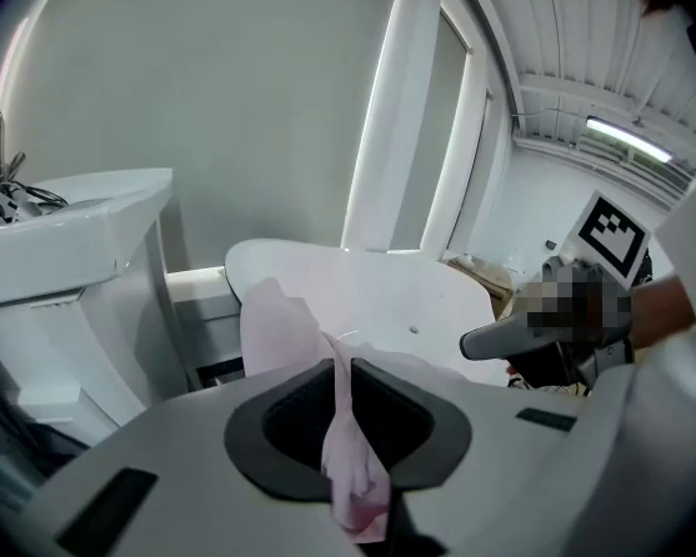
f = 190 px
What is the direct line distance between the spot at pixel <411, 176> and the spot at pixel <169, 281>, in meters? 1.426 m
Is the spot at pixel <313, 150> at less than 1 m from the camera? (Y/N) Y
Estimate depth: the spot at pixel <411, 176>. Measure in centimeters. 115.3 cm
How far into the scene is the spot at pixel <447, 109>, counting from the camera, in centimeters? 106.3 cm
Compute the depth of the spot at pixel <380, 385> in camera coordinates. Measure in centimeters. 8.2 cm
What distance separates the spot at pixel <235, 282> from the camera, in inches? 9.0 in
